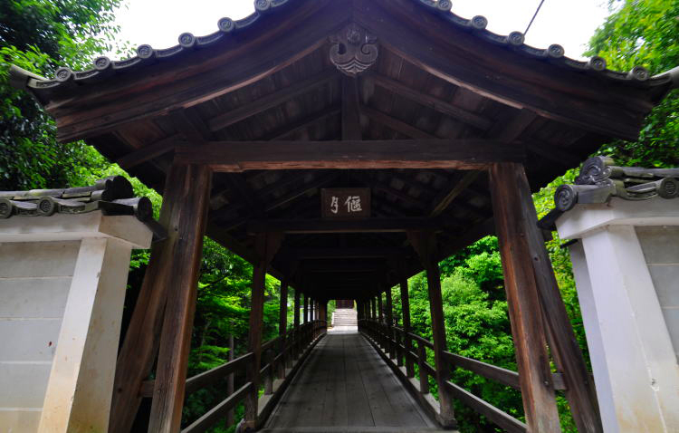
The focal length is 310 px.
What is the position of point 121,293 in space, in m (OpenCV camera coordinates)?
(-1.48, 0.52, 2.10)

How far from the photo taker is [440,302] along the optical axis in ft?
16.3

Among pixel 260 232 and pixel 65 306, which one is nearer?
pixel 65 306

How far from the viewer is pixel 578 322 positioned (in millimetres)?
6320

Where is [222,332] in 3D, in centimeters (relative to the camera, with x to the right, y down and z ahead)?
(-477, 474, 1262)

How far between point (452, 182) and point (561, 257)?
2.86 metres

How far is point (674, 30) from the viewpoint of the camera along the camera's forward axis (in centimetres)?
360

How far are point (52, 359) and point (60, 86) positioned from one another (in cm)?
183

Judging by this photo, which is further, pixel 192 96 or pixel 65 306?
pixel 192 96

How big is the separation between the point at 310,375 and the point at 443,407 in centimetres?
438

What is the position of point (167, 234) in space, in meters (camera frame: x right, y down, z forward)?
(-1.42, 0.15, 2.55)

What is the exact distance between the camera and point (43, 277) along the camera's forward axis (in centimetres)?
196

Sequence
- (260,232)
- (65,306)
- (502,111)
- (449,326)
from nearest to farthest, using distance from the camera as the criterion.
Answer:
(65,306) < (502,111) < (260,232) < (449,326)

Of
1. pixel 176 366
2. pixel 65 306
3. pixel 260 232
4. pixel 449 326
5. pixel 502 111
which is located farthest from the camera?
pixel 449 326

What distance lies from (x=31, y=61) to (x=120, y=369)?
5704 mm

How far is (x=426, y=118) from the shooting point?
3.29m

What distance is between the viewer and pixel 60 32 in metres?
5.95

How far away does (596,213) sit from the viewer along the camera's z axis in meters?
1.84

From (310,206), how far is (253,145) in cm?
296

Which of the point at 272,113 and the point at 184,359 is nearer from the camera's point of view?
the point at 184,359

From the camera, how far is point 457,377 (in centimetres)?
1162

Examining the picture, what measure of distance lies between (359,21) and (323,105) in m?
1.11

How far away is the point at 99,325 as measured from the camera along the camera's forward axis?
1.89 m
